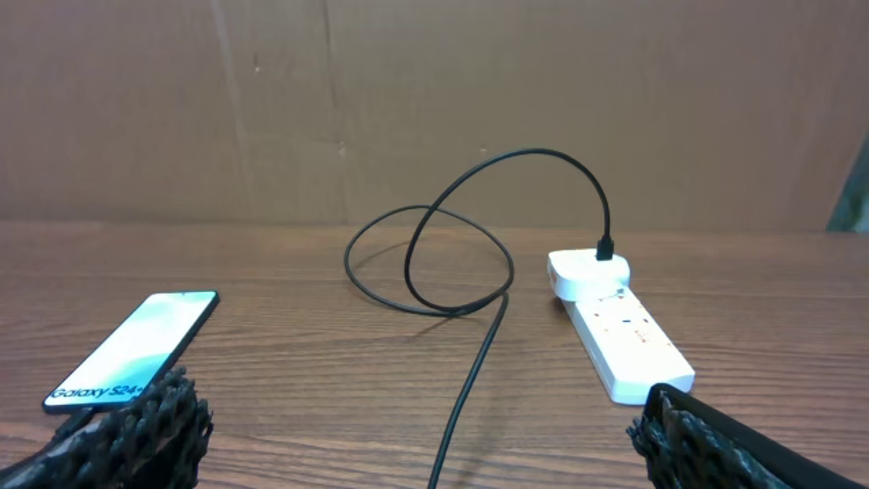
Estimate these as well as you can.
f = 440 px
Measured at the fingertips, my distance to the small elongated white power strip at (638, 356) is 29.7 centimeters.
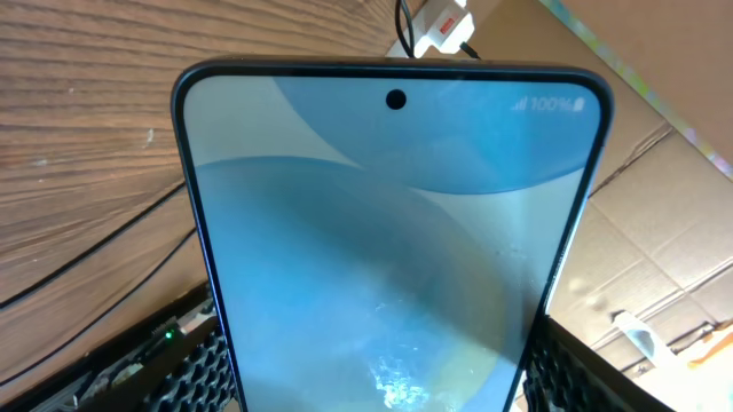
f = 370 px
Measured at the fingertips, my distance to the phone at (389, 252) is 3.2 centimeters.
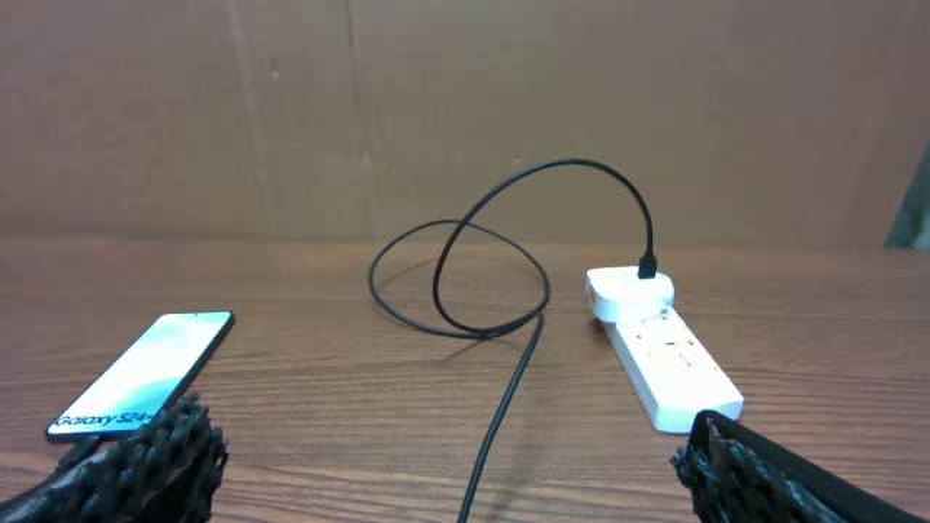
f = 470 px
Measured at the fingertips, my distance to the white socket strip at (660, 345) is 32.9 centimeters.
